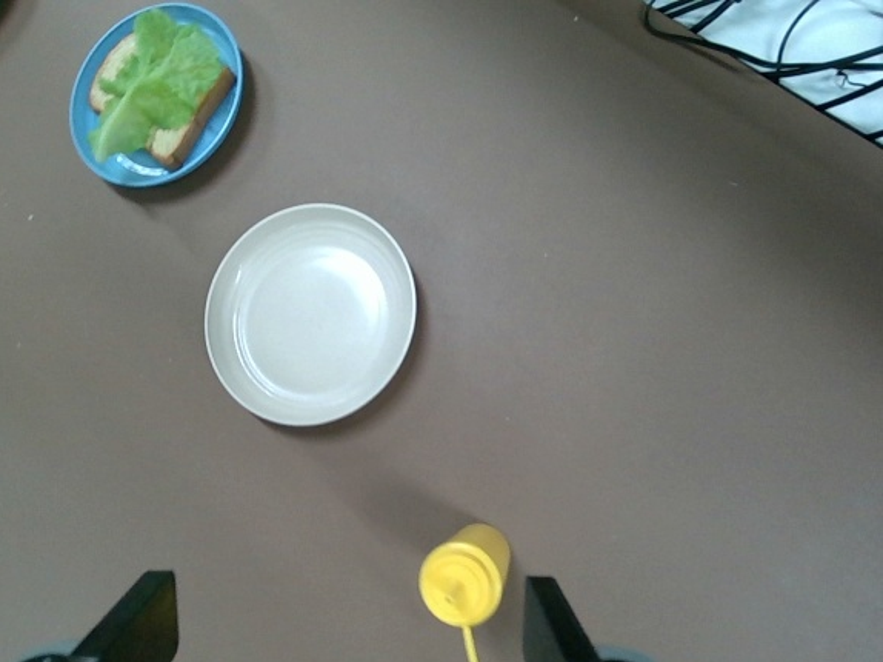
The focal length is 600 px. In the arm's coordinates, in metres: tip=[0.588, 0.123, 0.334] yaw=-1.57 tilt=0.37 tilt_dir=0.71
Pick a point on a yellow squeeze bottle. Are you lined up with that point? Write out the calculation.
Yellow squeeze bottle: pixel (463, 573)
Going straight down, the gripper lands at: (480, 508)
Offset right in the image ~ 0.005 m, ignoring height (the point only appears left of the landing spot because of the viewpoint)
Offset up in the image ~ -0.026 m
Image right, in the arm's axes = (cos(yaw), sin(yaw)) = (cos(-1.57), sin(-1.57)) = (0.001, -1.000)
Image up, in the arm's axes = (-sin(yaw), cos(yaw)) = (1.000, 0.001)
Move = offset right * image right + offset up * image up = 0.005 * (0.001, -1.000) + (-0.026) * (1.000, 0.001) = (-0.026, -0.005) m
Goal = tip + move = (0.588, 0.123) + (-0.026, -0.005) = (0.562, 0.118) m
Length of the move = sqrt((-0.026)**2 + (-0.005)**2) = 0.026 m
Lined up (within 0.02 m)? 0.026 >= 0.02, so no
